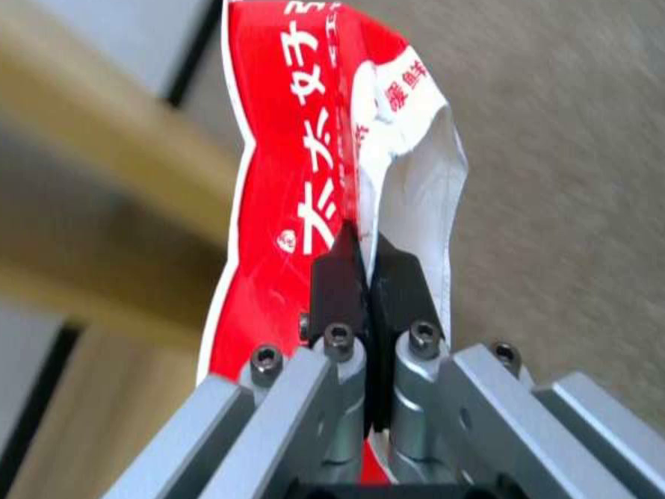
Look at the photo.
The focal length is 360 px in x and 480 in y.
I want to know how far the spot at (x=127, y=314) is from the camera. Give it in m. 0.272
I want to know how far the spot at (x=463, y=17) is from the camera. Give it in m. 0.438
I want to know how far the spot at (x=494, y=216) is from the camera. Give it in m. 0.359
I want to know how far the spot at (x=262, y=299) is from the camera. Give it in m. 0.150
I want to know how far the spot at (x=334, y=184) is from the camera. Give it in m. 0.149
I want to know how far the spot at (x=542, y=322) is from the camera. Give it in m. 0.313
